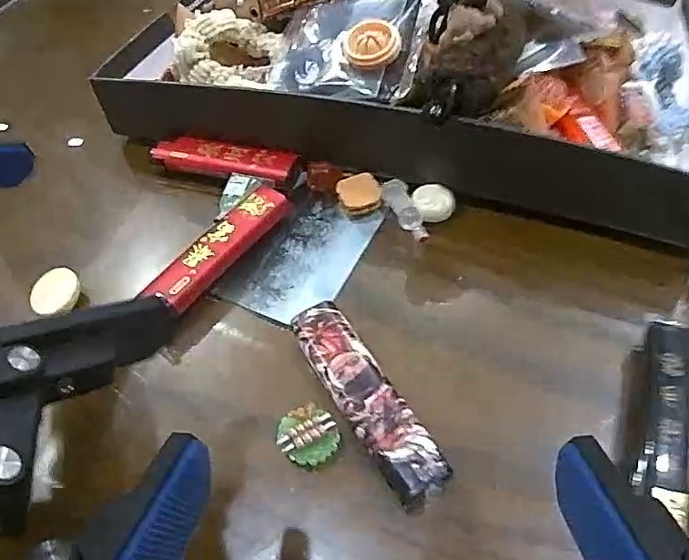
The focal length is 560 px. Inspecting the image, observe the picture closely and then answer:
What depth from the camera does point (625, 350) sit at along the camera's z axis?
0.192 meters

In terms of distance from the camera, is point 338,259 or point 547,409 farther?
point 338,259

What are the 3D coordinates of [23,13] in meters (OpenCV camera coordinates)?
(-0.344, -0.280, 0.472)

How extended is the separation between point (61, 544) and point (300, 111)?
0.644 ft

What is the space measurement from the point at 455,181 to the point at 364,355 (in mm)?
91

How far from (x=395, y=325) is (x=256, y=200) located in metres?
0.080

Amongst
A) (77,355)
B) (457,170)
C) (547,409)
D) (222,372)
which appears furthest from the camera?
(457,170)

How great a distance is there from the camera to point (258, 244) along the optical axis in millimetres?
240

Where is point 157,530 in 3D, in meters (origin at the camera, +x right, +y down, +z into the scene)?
(-0.033, 0.043, 0.087)

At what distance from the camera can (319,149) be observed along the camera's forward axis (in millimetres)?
246

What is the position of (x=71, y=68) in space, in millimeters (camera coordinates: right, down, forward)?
(-209, -159, 367)

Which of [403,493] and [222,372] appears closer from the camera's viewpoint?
[403,493]

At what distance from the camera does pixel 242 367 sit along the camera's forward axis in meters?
0.205

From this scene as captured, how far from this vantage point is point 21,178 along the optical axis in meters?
0.194

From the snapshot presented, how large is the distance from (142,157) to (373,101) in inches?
5.45

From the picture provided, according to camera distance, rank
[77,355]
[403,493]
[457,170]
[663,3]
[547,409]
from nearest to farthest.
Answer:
1. [77,355]
2. [403,493]
3. [547,409]
4. [457,170]
5. [663,3]

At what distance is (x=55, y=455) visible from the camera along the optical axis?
0.188m

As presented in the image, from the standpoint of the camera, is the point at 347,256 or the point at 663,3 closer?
the point at 347,256

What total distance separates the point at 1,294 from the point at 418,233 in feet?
0.663

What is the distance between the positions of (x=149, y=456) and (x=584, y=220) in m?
0.197

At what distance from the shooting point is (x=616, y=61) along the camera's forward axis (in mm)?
226

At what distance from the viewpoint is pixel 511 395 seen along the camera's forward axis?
187 mm

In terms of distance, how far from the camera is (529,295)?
21.1 centimetres
